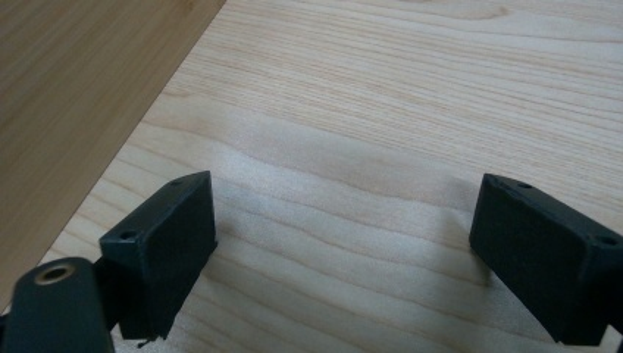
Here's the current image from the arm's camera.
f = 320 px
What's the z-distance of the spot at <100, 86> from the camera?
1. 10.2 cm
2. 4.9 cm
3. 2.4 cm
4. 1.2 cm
1
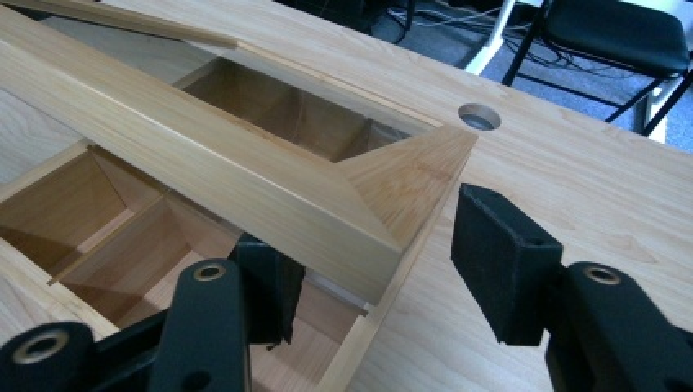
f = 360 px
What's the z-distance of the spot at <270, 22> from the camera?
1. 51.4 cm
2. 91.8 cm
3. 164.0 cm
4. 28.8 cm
1
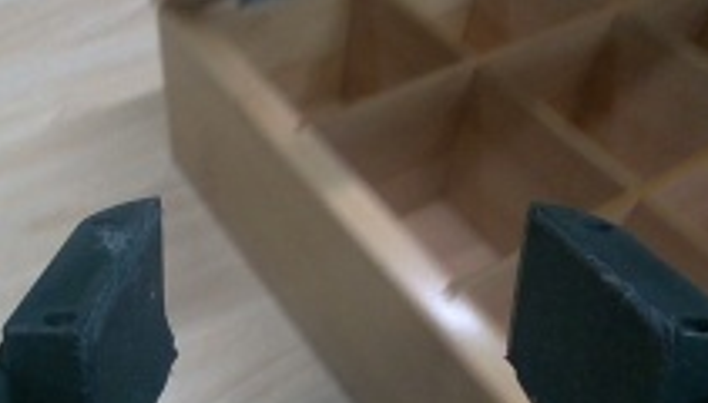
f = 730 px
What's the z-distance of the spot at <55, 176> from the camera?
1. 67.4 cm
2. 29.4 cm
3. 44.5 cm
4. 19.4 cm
2
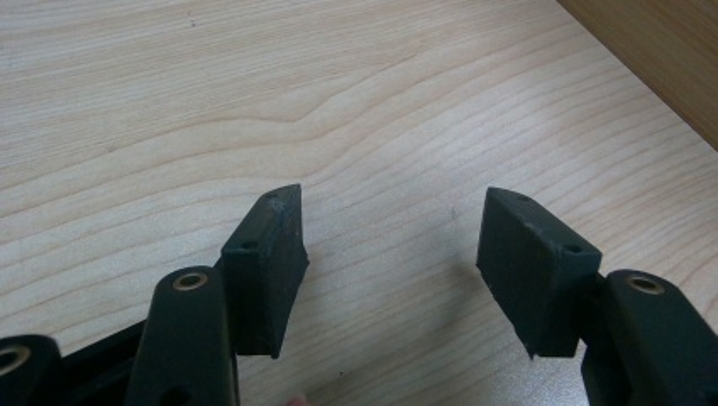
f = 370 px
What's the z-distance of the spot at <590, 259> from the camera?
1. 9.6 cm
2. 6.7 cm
2
